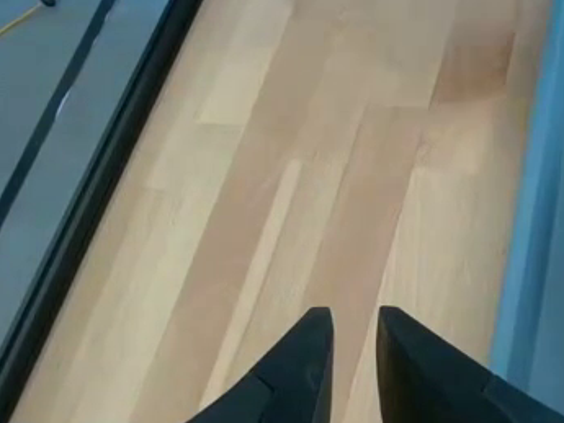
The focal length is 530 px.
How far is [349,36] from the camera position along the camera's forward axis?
1.462 ft

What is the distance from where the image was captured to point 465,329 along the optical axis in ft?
1.03

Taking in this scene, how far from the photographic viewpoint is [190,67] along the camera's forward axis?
496mm

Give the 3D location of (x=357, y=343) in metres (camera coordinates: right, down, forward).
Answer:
(0.048, 0.085, 0.332)

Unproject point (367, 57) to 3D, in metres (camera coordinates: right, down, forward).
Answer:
(0.069, -0.123, 0.429)

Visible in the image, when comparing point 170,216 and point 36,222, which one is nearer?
point 170,216

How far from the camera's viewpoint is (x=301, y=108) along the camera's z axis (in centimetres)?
43.0

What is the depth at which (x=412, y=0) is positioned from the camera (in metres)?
0.44

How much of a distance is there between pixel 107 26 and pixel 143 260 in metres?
1.98

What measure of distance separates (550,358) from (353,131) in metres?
0.21

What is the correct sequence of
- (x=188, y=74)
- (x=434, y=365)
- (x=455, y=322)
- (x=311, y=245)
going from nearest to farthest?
(x=434, y=365) < (x=455, y=322) < (x=311, y=245) < (x=188, y=74)

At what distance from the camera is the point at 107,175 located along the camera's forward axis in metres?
0.46

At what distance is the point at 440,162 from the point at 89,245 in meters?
0.29

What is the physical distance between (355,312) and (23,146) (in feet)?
6.42

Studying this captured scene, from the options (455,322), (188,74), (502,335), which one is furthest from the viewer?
(188,74)

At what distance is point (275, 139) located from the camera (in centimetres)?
42.6

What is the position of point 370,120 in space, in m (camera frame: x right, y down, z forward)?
(0.067, -0.069, 0.402)

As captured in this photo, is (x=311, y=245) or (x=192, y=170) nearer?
(x=311, y=245)

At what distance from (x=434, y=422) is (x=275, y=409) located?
23 mm

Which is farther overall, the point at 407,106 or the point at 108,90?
the point at 108,90

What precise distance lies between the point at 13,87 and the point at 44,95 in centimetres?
19.8

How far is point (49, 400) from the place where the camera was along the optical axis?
39.3cm

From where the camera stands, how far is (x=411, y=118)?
390 millimetres
